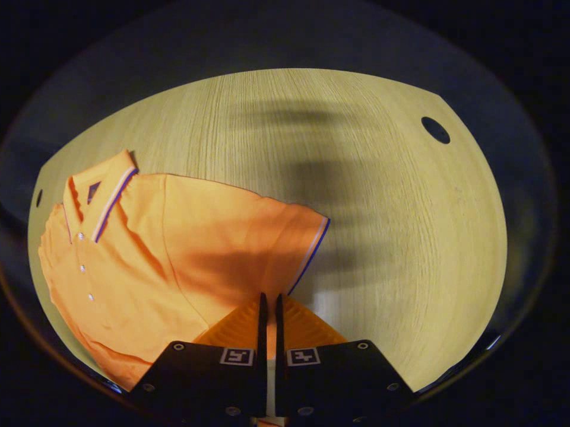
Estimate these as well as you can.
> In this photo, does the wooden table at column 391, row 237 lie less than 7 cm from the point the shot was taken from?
no
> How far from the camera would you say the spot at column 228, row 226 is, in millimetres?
149 mm
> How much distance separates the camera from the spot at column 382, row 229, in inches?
5.7 in
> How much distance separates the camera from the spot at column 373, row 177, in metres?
0.156 m
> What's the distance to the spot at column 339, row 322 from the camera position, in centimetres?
12.5 cm
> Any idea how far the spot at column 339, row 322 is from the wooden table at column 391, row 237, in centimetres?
9.0 cm
